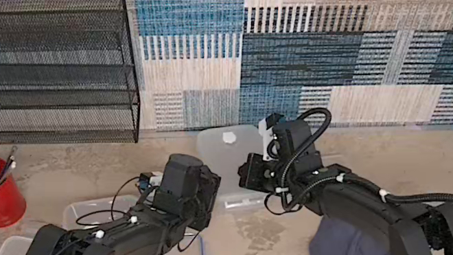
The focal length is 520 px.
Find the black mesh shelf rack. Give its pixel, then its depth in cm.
(44, 59), 110.4 cm
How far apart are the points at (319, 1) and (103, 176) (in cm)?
58.8
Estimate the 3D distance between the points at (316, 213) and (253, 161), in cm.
18.2
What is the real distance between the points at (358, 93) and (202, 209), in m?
0.533
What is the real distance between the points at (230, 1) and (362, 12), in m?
0.266
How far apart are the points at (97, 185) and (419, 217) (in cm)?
70.2
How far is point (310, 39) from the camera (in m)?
1.085
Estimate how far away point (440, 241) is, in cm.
65.5
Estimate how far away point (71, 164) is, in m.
1.174
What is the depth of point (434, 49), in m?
1.105
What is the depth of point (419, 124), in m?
1.263
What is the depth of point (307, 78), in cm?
115.7
